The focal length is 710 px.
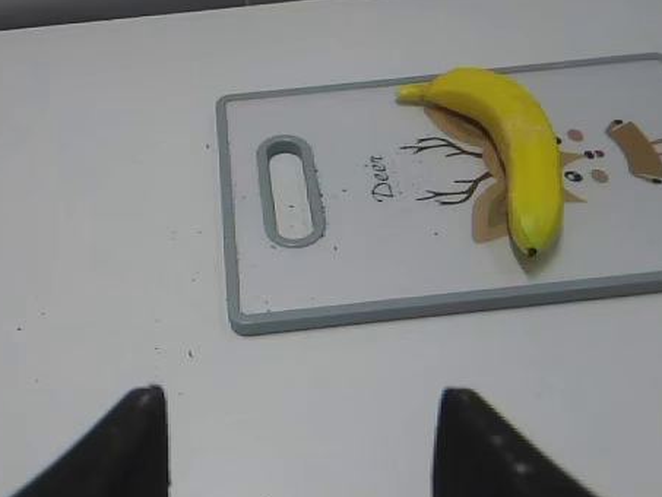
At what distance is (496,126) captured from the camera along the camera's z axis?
1.618 feet

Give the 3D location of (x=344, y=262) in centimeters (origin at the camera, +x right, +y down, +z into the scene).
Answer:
(0.8, 0.9, 44.7)

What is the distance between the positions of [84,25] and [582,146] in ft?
1.41

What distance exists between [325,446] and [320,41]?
14.50 inches

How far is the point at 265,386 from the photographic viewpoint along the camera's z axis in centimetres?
39.4

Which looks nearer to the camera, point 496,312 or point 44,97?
point 496,312

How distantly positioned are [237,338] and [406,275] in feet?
0.36

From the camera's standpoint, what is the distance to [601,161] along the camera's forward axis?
1.658 ft

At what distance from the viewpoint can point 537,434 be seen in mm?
377

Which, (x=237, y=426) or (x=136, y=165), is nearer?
(x=237, y=426)

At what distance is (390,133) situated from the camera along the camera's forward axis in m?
0.53

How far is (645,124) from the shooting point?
0.53 metres

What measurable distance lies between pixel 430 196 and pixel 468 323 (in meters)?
0.10

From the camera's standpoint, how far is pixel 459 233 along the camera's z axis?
46.3cm

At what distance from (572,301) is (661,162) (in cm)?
14.0

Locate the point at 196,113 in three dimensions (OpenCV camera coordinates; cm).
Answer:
(-10.4, -10.4, 54.9)

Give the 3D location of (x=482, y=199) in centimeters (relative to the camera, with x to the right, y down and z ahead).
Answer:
(10.0, -3.2, 48.2)

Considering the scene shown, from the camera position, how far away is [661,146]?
0.52 metres

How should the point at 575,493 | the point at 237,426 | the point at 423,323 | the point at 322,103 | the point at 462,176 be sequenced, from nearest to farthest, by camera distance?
1. the point at 575,493
2. the point at 237,426
3. the point at 423,323
4. the point at 462,176
5. the point at 322,103

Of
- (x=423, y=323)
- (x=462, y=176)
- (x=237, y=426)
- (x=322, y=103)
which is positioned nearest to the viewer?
(x=237, y=426)

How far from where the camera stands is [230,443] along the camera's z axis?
1.219 feet

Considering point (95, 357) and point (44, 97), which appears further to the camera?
point (44, 97)

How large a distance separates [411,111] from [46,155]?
272 millimetres
